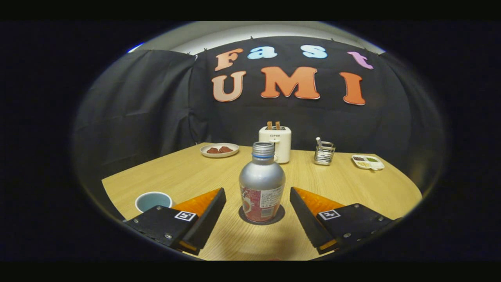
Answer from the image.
The table @ <352, 187> is at a depth of 0.284 m.
The bottle @ <262, 183> is roughly 0.070 m across.
Of the bottle @ <262, 183> and the dark round coaster @ <242, 214>, the camera is closer to the bottle.
